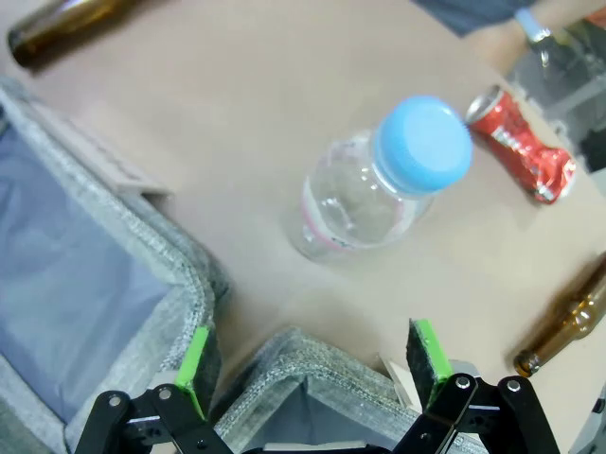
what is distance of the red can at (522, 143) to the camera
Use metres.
0.26

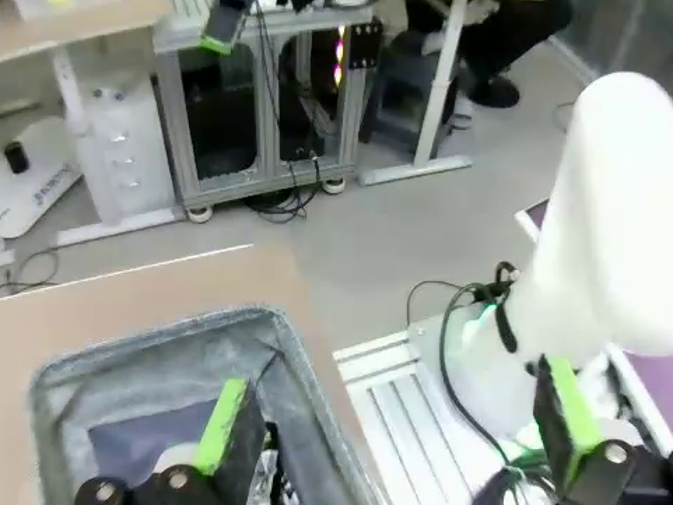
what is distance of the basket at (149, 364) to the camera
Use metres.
0.41

